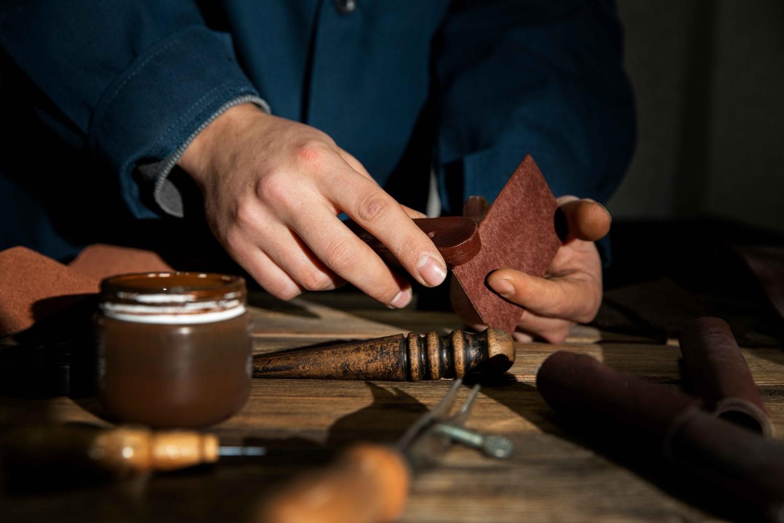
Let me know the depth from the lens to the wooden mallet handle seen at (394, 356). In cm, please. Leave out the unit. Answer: 55.0
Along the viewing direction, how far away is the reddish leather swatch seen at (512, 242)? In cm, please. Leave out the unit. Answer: 63.4
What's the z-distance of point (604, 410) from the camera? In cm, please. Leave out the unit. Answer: 47.2
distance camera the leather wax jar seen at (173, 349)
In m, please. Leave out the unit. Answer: 0.458
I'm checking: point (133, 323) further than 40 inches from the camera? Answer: No
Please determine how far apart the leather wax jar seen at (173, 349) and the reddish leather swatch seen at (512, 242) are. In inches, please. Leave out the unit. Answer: 10.1
